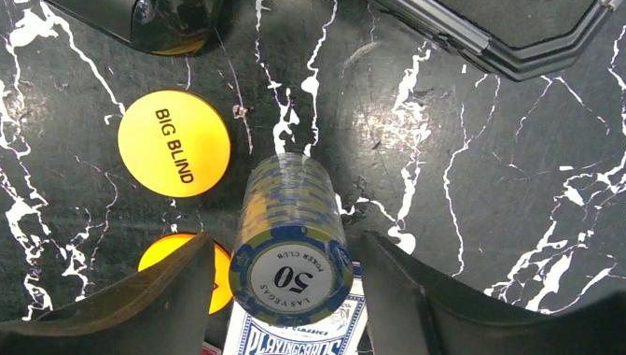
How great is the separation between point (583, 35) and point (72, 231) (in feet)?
0.708

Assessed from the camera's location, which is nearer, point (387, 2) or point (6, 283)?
point (387, 2)

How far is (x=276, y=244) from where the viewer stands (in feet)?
0.400

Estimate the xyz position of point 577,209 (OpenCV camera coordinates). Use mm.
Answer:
(129, 16, 202)

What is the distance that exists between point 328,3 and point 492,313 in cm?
12.8

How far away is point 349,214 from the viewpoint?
195 mm

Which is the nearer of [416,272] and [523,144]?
[416,272]

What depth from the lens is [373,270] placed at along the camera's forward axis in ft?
0.402

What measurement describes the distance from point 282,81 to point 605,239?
0.595 feet

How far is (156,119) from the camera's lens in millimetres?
168

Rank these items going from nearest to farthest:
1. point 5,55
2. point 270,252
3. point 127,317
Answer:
point 127,317 → point 270,252 → point 5,55

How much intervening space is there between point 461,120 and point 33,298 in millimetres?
231

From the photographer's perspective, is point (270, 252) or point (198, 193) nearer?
point (270, 252)

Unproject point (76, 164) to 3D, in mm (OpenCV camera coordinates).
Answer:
(-107, -6, 176)

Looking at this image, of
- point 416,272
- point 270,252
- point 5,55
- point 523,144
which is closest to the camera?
point 416,272

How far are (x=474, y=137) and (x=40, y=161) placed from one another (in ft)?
0.639

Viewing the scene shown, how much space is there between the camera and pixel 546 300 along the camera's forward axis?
0.733 ft

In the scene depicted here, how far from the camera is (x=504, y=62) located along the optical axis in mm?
119

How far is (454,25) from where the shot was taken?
115 mm

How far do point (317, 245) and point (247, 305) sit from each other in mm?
32

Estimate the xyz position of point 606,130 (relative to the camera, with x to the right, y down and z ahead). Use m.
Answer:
(0.131, -0.021, 0.187)

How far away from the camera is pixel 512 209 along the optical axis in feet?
0.655

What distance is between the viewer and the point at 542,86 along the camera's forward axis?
6.96 inches
